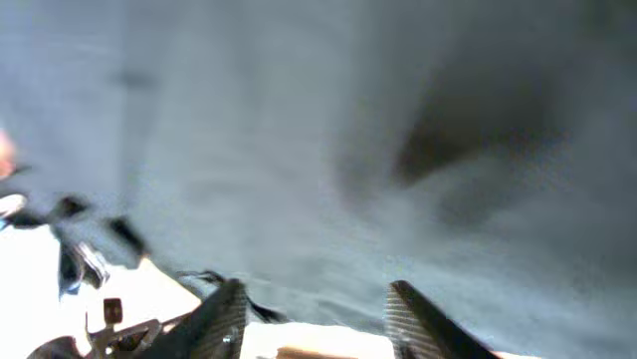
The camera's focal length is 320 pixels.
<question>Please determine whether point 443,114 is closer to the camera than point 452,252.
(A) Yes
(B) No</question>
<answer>A</answer>
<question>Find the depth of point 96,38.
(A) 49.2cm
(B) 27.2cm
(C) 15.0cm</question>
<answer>C</answer>
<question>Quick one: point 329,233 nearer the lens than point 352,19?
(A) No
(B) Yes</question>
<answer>A</answer>
